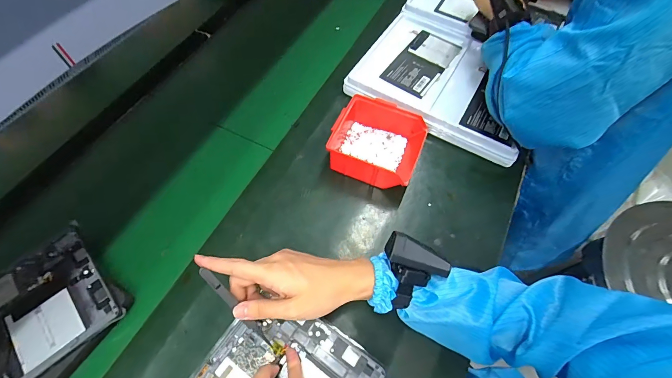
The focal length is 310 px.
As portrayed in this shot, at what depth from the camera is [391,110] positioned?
0.516m

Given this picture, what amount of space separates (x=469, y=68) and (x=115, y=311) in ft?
2.352

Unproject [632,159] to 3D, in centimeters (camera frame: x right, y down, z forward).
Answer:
(47.0, -4.7, 49.1)

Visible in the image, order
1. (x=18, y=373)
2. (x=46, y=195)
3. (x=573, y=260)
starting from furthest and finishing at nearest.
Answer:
(x=573, y=260)
(x=46, y=195)
(x=18, y=373)

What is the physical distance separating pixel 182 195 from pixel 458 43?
0.620 meters

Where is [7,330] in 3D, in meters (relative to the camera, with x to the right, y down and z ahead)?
(-0.412, 0.177, 0.388)

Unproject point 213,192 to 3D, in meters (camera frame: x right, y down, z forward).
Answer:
(-0.206, 0.006, 0.519)

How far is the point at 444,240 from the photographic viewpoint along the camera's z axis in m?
0.464

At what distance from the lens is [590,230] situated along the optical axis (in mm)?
694

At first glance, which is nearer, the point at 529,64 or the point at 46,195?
the point at 529,64

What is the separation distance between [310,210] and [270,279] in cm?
19.0

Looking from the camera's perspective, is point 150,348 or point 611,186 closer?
point 150,348

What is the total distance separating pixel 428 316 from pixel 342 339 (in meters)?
0.101

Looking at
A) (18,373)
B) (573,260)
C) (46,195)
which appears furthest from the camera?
(573,260)

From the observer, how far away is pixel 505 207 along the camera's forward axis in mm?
486

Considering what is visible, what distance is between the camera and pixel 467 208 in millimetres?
492

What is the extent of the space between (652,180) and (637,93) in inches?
54.37

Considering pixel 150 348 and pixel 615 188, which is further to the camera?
pixel 615 188

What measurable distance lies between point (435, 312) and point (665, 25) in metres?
0.390

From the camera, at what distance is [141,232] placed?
18.46 inches

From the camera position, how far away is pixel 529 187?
0.631 metres

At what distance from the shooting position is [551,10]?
64.6 centimetres

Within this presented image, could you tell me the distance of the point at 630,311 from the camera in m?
0.269
